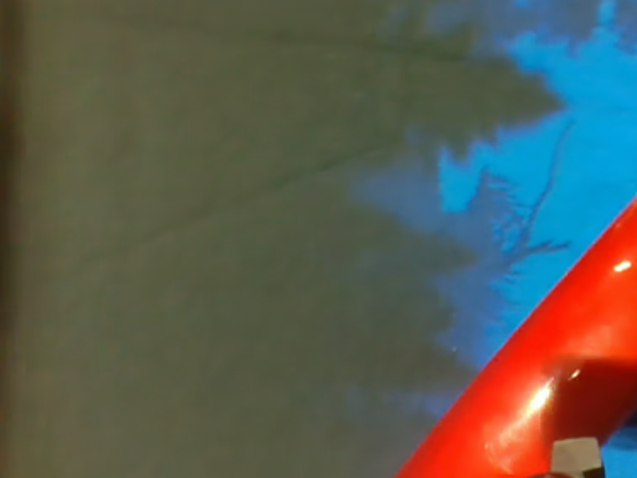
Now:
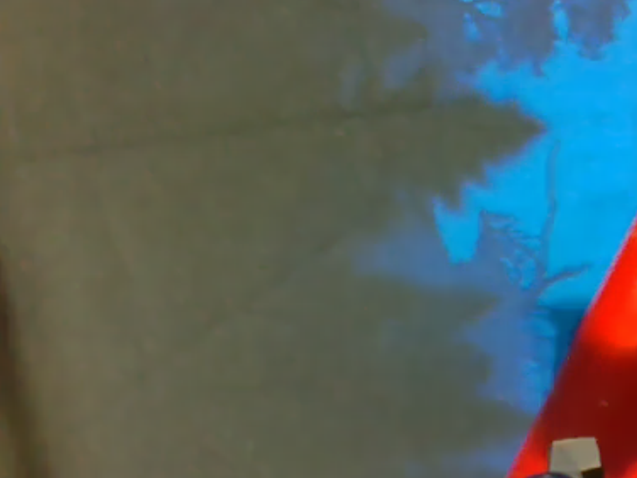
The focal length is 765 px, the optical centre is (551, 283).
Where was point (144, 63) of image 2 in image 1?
out of view
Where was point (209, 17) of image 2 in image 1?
out of view
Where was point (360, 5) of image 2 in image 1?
out of view
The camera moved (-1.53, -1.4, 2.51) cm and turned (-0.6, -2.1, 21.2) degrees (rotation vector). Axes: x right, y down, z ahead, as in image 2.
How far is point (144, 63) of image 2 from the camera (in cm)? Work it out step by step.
Match in image 1: out of view, so can't triangulate
Depth by eye ≈ 27.8 cm
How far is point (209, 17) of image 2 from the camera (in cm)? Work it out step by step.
Match in image 1: out of view, so can't triangulate
Depth by eye ≈ 27.4 cm
